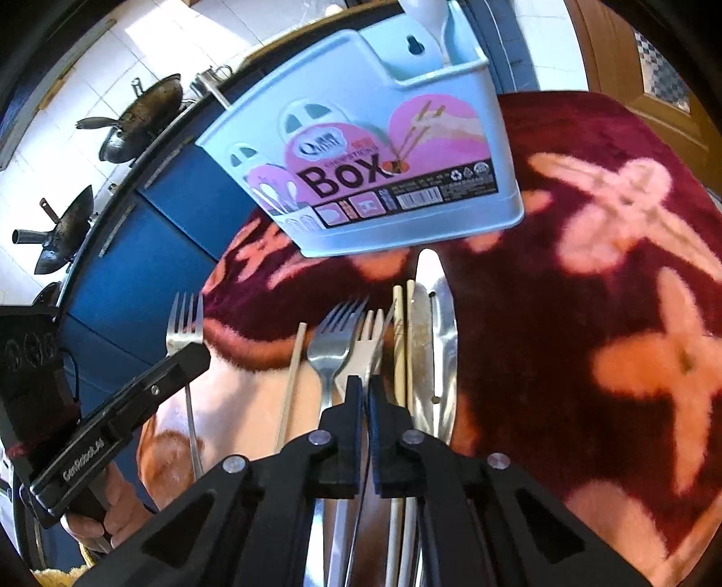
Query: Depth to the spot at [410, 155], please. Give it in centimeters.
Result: 12.8 cm or so.
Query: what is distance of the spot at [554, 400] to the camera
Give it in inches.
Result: Approximately 3.5 in.
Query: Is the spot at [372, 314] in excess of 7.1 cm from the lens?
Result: yes
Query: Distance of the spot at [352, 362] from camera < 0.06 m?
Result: no
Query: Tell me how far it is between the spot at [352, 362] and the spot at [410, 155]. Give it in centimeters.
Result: Close to 11.2 cm.
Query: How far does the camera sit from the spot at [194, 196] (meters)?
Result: Approximately 0.496 m.
